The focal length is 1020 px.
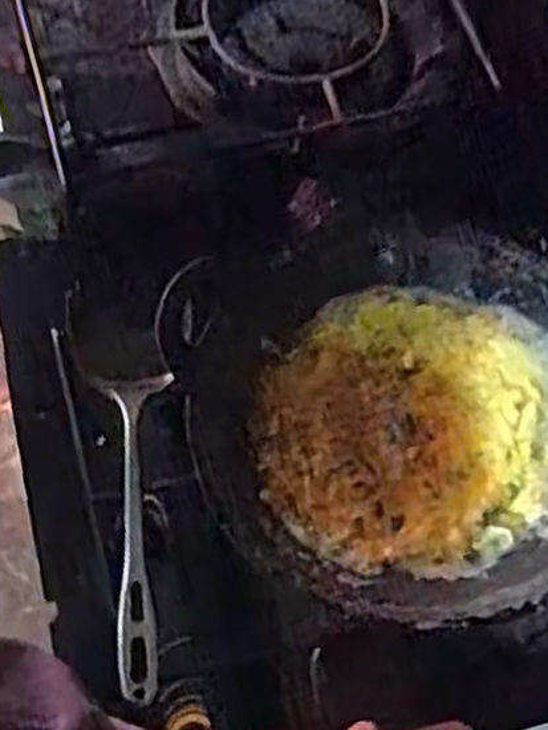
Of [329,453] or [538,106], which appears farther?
[538,106]

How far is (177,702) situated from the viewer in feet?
2.37

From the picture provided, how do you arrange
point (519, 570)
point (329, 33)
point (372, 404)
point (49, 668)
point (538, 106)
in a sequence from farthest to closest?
point (329, 33)
point (538, 106)
point (372, 404)
point (519, 570)
point (49, 668)

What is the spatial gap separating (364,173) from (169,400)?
12.08 inches

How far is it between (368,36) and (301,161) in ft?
0.54

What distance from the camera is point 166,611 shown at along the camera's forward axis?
0.76 m

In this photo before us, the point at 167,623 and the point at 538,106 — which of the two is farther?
the point at 538,106

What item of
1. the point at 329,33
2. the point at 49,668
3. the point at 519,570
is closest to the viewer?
the point at 49,668

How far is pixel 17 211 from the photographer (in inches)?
38.90

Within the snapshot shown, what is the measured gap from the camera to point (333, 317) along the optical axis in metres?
0.78

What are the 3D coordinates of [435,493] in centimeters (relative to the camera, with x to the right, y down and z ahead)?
(11.3, 9.1, 71.8)

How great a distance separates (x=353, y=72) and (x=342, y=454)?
1.331 feet

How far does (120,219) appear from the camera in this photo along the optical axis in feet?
3.21

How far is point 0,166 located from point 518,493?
0.56 meters

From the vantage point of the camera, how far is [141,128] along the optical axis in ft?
3.21

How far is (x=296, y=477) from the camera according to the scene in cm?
71.8

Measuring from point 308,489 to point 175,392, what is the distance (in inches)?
5.33

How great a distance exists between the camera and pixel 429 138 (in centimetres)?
94.0

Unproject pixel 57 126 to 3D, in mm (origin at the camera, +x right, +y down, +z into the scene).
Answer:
(-205, -223, 976)

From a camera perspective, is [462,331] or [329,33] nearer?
[462,331]

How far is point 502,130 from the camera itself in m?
0.94

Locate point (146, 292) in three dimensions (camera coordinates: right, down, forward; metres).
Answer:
(-0.098, -0.055, 0.787)

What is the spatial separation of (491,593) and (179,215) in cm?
47.6
